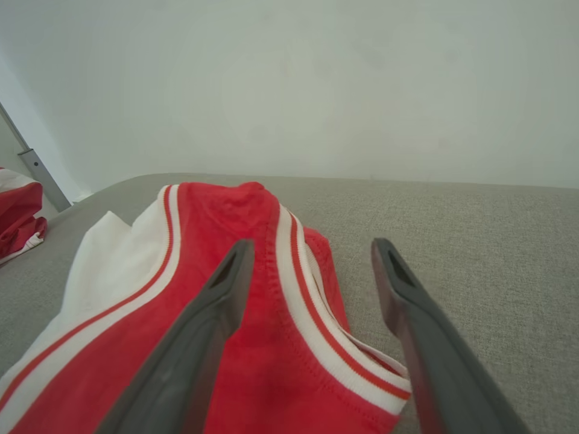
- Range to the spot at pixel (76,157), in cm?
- It's about 93.5 cm away.
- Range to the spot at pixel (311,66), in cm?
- It's about 46.9 cm away.
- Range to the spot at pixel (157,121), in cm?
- It's about 69.9 cm away.
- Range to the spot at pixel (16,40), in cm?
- It's about 78.9 cm away.
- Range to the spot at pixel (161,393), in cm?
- It's about 6.1 cm away.
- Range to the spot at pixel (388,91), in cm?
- It's about 43.2 cm away.
